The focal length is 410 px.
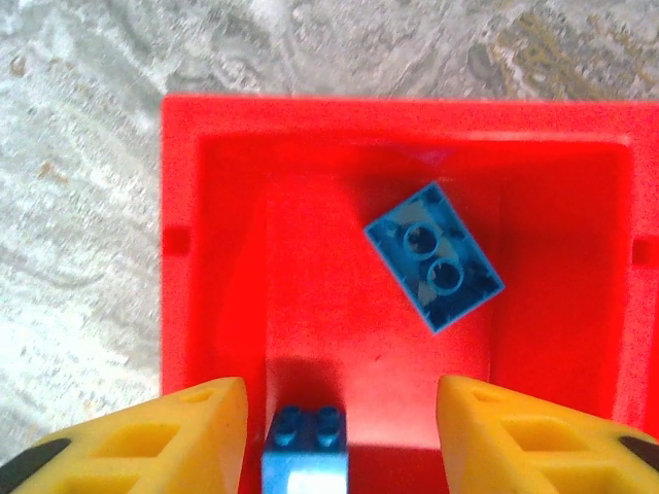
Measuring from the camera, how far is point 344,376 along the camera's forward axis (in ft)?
0.58

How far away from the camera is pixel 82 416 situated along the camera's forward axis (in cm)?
18.3

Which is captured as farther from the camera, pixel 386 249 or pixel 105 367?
pixel 105 367

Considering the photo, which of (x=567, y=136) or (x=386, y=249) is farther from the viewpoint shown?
(x=386, y=249)

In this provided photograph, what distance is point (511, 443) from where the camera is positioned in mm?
62

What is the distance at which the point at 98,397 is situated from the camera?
0.18 meters

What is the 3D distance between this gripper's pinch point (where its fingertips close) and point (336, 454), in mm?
67

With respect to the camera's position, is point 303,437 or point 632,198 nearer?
point 632,198

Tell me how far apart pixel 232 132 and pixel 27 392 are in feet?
0.57

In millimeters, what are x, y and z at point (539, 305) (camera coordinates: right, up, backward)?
(67, -19, -131)

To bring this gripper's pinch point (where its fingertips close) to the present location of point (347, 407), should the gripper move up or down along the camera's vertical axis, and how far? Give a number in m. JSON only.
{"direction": "down", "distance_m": 0.035}

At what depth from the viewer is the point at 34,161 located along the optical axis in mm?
175

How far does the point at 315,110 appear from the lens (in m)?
0.10

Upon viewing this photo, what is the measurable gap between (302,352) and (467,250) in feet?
0.27

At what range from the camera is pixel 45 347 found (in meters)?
0.18

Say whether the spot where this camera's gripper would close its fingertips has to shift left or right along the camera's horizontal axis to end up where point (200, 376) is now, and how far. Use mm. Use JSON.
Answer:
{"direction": "left", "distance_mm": 37}

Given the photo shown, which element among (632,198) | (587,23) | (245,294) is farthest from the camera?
(587,23)

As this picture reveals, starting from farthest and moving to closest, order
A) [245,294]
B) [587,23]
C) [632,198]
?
[587,23]
[245,294]
[632,198]

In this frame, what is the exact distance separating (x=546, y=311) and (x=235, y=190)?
105 mm

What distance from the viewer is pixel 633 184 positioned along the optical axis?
93 mm

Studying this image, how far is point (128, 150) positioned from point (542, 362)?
0.18 metres

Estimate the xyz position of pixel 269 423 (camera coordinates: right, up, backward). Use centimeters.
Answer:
(-2.9, -7.8, -17.8)

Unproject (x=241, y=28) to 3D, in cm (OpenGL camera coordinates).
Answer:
(-3.9, 9.3, -16.9)

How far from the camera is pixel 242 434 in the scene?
0.09m

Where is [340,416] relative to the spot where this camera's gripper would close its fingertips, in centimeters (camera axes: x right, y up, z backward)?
(0.1, -3.6, -7.8)

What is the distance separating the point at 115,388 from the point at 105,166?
0.10m

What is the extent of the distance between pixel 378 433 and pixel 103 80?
7.67 inches
